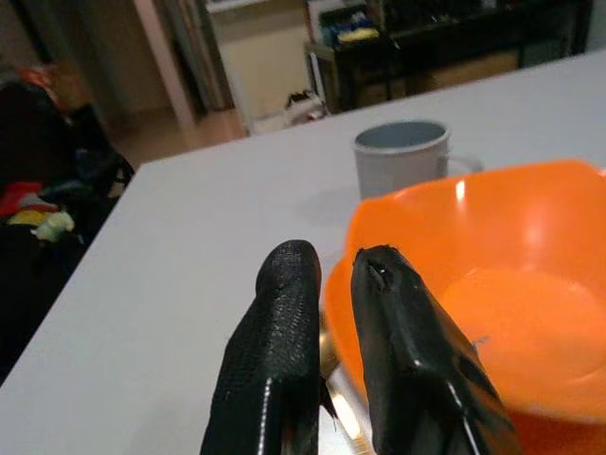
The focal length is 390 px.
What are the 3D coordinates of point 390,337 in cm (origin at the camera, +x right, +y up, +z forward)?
(1.4, -1.8, 6.5)

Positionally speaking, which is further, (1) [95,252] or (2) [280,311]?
(1) [95,252]

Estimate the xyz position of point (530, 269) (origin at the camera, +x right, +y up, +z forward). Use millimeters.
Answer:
(148, -27, 254)

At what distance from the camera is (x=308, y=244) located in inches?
3.75

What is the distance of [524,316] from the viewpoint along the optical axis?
23.7 cm

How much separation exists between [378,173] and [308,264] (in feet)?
0.794

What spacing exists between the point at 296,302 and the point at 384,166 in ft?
0.834

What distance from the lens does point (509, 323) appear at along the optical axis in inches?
9.27

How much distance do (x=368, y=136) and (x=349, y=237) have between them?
6.13 inches

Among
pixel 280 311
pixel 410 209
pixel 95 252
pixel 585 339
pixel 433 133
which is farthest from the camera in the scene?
pixel 95 252

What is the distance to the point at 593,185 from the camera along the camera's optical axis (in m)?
0.242

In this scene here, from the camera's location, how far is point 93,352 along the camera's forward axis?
303 mm

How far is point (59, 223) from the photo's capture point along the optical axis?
1.057 meters

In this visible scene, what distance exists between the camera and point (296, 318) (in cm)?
6.8

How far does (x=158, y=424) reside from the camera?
0.768 ft

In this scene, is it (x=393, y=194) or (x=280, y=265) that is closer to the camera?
(x=280, y=265)

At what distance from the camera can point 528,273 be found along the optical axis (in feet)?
0.833

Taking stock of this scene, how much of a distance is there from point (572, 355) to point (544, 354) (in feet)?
0.043

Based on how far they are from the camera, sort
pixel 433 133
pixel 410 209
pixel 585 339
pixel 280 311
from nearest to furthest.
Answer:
1. pixel 280 311
2. pixel 585 339
3. pixel 410 209
4. pixel 433 133

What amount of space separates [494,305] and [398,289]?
0.206 meters

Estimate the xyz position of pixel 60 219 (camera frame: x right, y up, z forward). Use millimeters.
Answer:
(-681, 25, 1059)

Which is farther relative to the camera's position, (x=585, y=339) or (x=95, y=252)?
(x=95, y=252)

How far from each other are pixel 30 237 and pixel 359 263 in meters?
1.266
